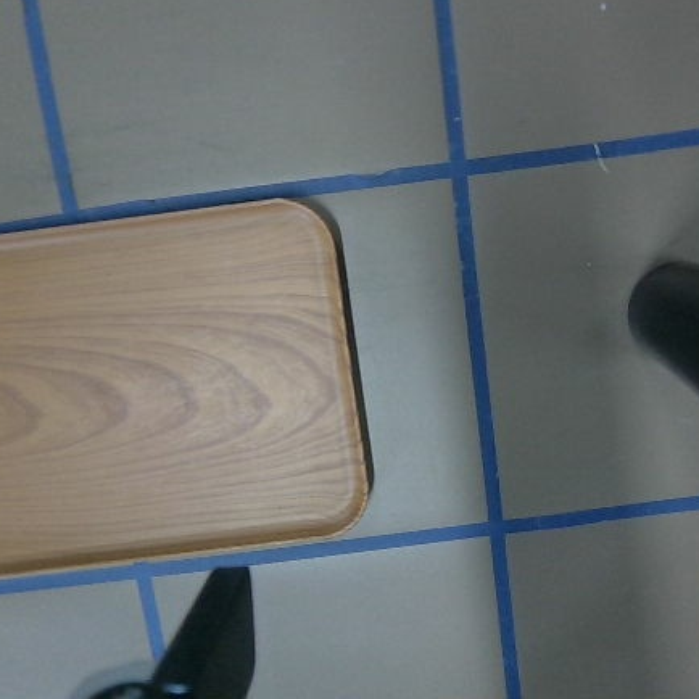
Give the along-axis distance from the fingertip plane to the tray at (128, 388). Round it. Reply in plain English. Still 32 cm.
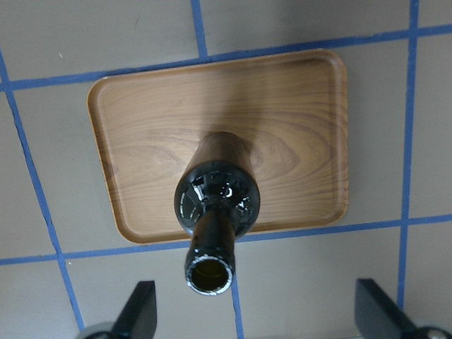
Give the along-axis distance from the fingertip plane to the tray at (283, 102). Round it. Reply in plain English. Still 25 cm.
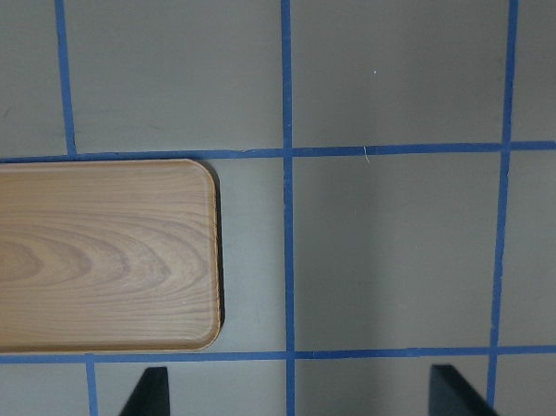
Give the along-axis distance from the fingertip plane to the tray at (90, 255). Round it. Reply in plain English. Still 34 cm.
